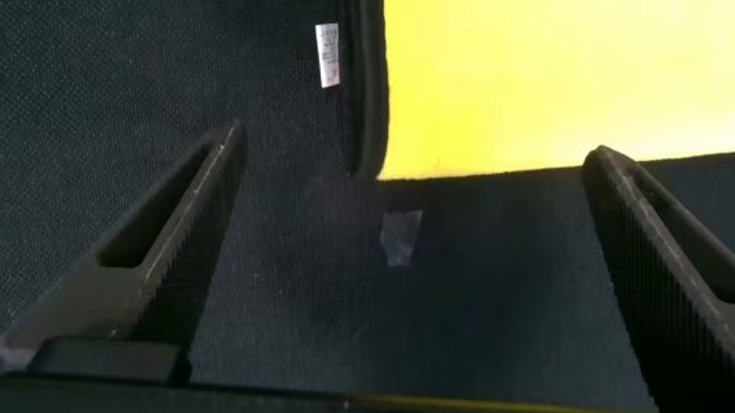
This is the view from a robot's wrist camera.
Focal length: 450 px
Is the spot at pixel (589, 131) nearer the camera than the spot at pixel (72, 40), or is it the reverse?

spot at pixel (72, 40)

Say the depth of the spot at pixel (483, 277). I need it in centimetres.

21.4

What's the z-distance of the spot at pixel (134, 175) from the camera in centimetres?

17.6

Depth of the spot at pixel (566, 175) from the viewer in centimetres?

21.3

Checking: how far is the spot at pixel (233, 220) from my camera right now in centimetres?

18.8

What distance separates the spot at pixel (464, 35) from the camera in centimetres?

18.2

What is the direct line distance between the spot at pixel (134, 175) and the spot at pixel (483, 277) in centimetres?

16.0

